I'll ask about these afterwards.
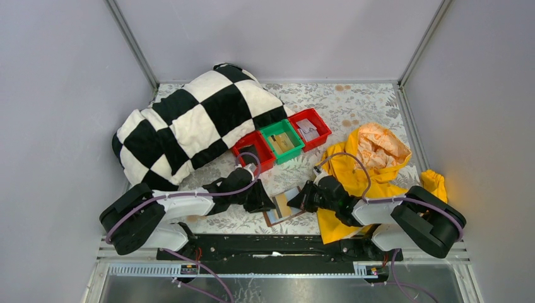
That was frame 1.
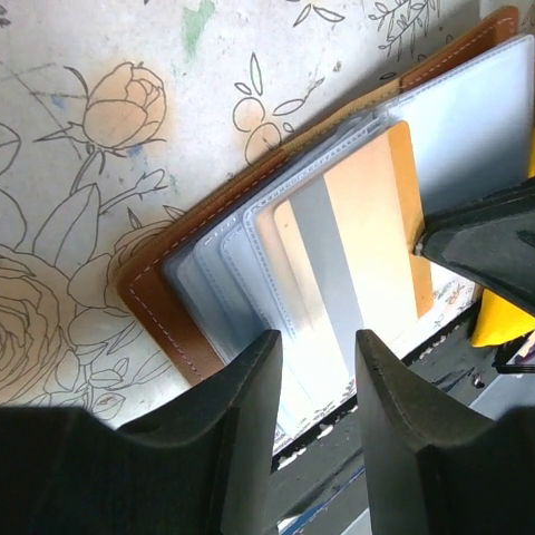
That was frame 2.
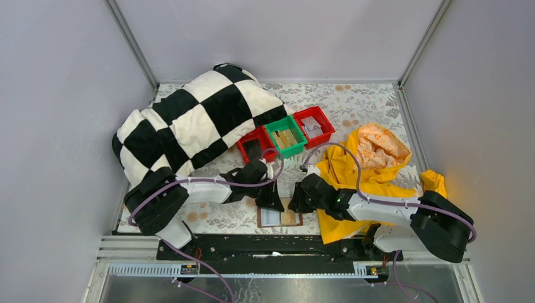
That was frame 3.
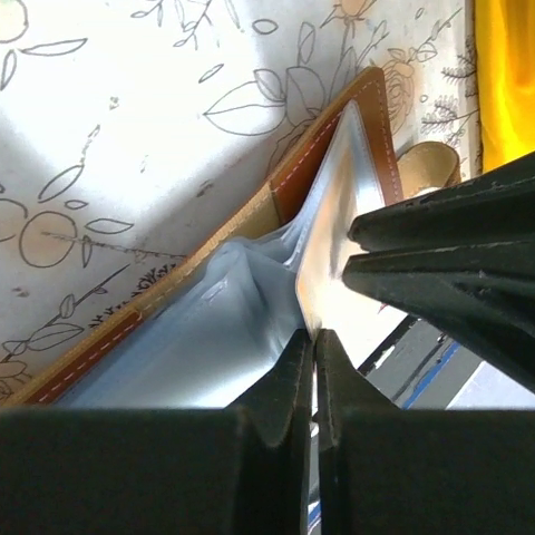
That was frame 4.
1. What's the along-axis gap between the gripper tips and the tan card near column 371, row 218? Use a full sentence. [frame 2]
For the fingertips to be even with the tan card near column 371, row 218, the arm must advance 3.1 cm.
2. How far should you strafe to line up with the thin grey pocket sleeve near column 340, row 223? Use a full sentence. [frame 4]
Lining my fingers up with the thin grey pocket sleeve near column 340, row 223 takes a sideways move of 0.7 cm right.
